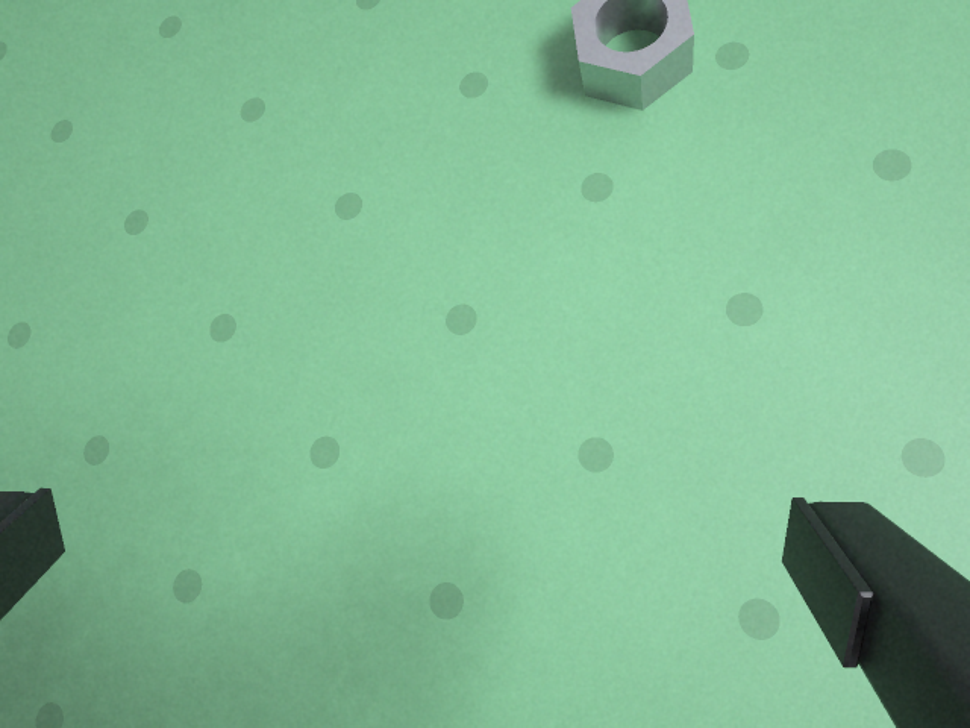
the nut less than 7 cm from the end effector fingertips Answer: No.
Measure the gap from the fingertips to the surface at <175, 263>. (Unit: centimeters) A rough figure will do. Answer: ~19 cm.
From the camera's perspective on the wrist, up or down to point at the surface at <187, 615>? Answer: Down.
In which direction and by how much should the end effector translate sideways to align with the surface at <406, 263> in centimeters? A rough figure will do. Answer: Left 2 cm.
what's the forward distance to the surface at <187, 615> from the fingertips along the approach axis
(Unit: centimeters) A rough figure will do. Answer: ~10 cm.
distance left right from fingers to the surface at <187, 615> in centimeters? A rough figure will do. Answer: Left 8 cm.
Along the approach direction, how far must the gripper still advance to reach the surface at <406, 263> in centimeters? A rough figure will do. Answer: ~15 cm.
